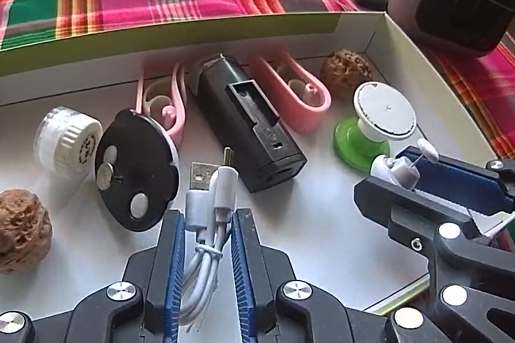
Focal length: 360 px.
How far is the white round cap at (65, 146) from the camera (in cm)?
14.3
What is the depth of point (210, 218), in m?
0.122
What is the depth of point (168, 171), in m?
0.122
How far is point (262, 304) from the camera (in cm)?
7.4
